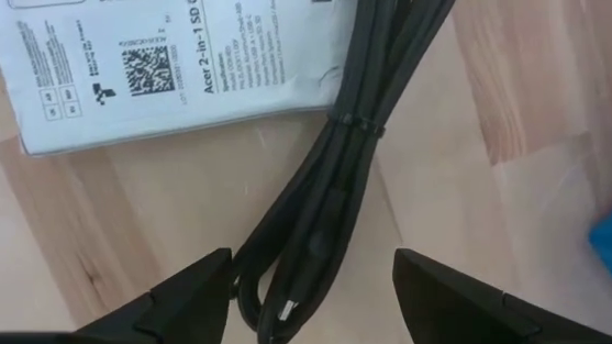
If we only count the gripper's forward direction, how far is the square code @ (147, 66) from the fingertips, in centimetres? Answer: Around 1.6 centimetres forward.
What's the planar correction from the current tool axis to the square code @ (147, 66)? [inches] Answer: Move the gripper 2.0 inches to the left and 2.2 inches up.
